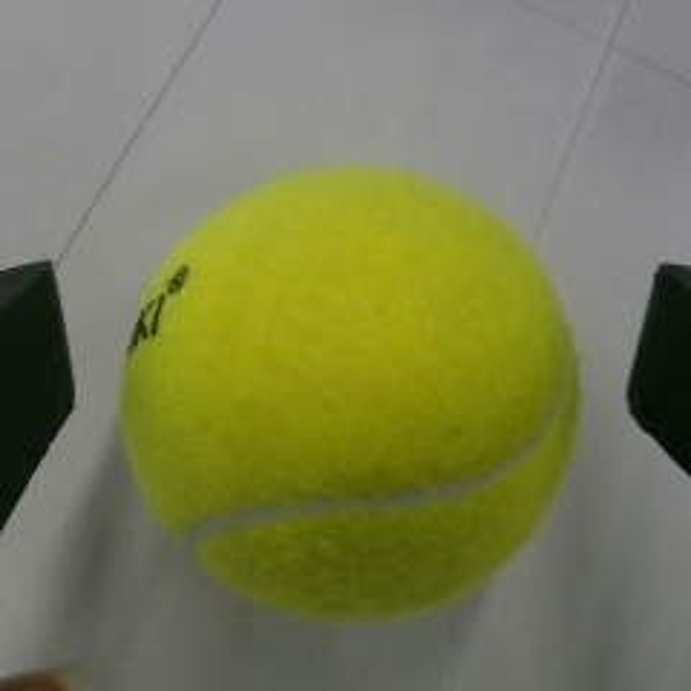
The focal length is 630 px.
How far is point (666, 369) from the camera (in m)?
0.085
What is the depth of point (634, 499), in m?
0.134
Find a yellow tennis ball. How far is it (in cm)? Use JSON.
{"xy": [352, 393], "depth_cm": 6.6}
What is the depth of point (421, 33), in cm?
15.6
